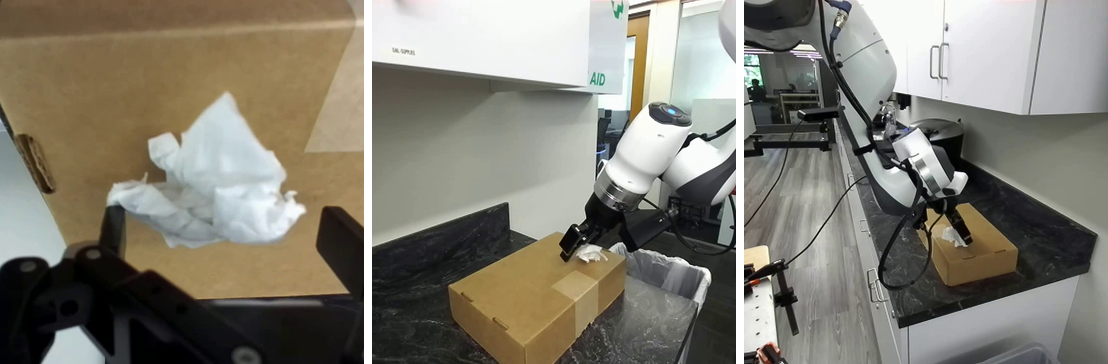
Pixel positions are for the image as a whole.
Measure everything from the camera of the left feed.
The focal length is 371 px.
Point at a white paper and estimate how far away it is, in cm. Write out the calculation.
Location: (233, 187)
Edge pixels: (157, 230), (267, 150)
Size in the image = √((267 - 157)² + (230 - 150)²) = 136 px
Real size ≈ 5.5 cm
Distance = focal length × real size / size in the image = 371 × 5.5 / 136 = 15.0 cm
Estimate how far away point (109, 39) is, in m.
0.119
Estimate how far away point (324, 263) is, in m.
0.235
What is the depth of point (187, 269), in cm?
23.9
